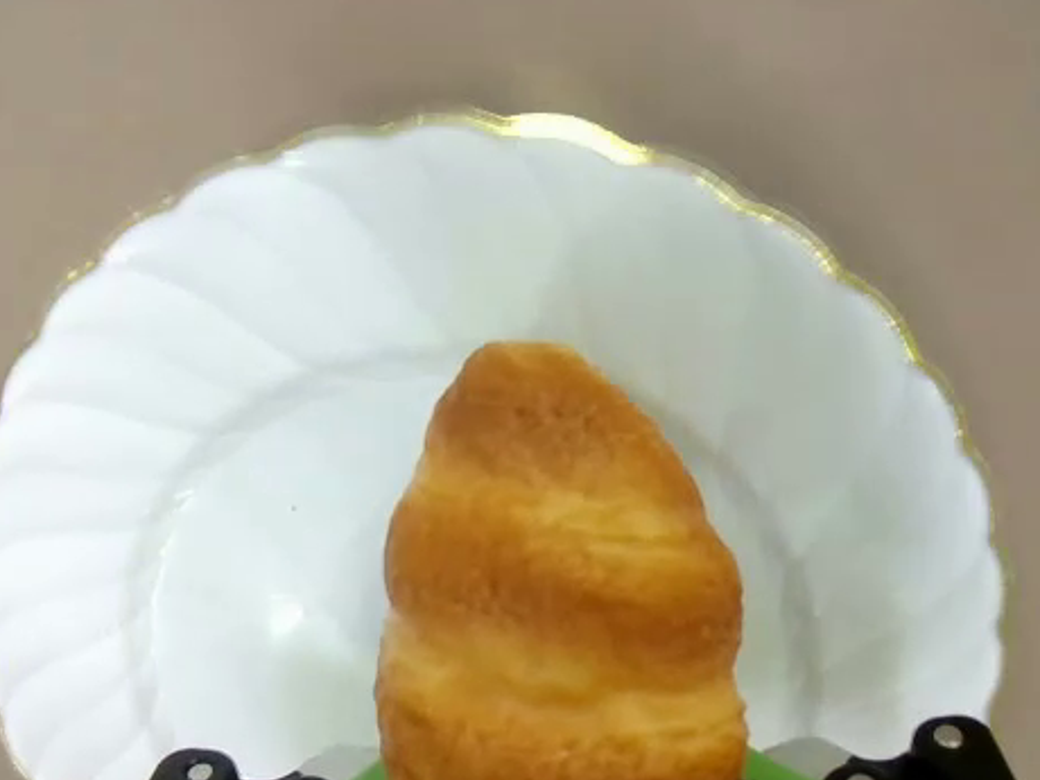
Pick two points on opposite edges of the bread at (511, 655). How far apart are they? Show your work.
Physical size: about 4.5 cm
Opposite edges: (381, 653), (736, 659)
Apparent size = sqrt((736 - 381)^2 + (659 - 653)^2) = 355 px
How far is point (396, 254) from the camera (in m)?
0.133
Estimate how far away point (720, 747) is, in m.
0.094
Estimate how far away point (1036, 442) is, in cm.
14.3
